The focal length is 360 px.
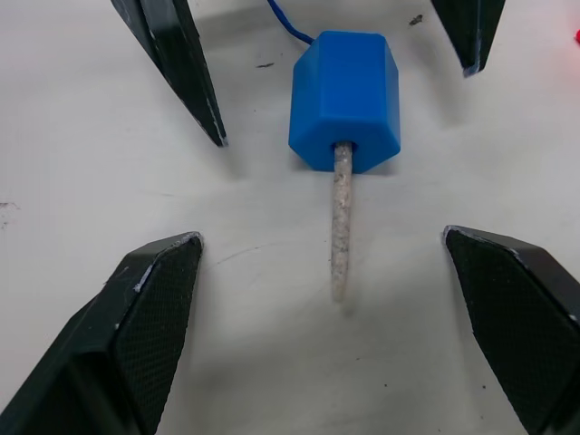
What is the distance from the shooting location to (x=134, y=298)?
0.064 m

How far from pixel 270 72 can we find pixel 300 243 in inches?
2.50

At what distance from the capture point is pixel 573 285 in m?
0.064

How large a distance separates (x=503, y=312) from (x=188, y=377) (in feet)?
0.250

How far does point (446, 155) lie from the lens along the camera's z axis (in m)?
0.115

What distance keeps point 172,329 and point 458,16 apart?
0.362 ft

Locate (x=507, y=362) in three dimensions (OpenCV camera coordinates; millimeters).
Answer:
(46, 31, 74)

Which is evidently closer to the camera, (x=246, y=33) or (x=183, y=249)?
(x=183, y=249)

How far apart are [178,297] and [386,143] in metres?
0.066

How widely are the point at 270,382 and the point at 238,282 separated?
0.028 metres

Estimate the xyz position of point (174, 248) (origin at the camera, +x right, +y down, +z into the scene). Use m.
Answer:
(-0.027, 0.008, 0.082)

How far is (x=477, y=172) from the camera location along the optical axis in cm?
11.4

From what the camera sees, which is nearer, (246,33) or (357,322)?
(357,322)

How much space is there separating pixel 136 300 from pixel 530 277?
0.074 meters

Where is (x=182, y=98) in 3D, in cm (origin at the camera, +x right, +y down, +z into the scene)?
(-2.8, -3.0, 9.2)

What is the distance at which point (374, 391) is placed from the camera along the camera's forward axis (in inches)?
3.59

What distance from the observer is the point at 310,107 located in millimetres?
94

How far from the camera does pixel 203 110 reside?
0.091 meters

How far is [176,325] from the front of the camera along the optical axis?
0.080m

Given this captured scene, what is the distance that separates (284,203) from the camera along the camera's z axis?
0.108 metres

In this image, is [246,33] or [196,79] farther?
[246,33]
